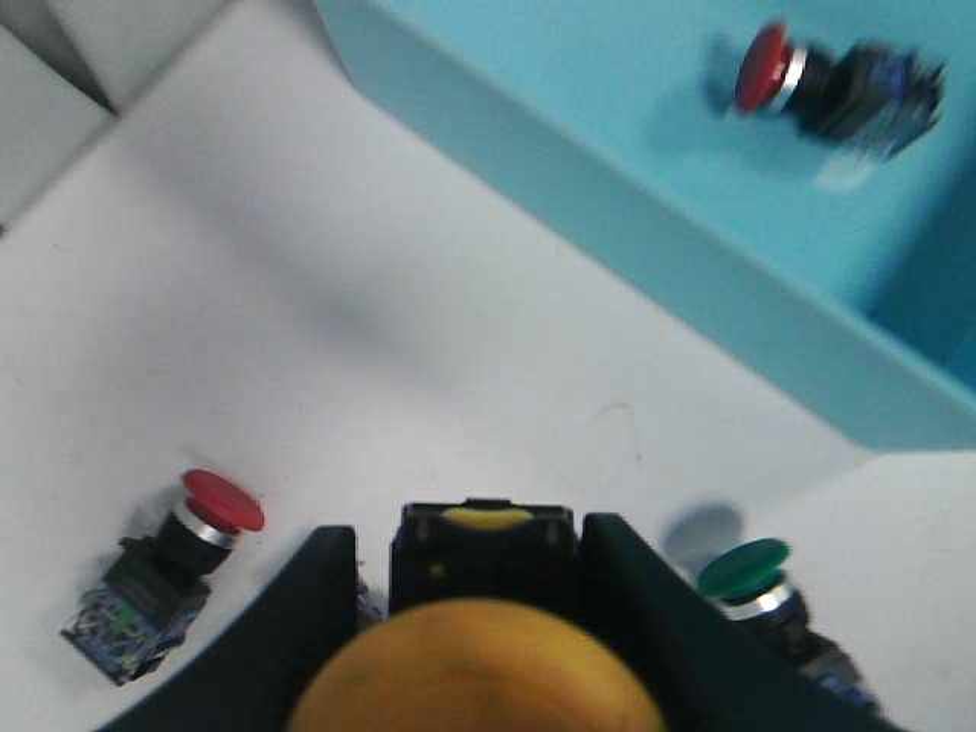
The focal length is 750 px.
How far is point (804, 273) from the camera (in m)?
0.34
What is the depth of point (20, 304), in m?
0.33
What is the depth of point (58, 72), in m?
0.32
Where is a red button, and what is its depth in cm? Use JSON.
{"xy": [215, 502], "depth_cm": 28.1}
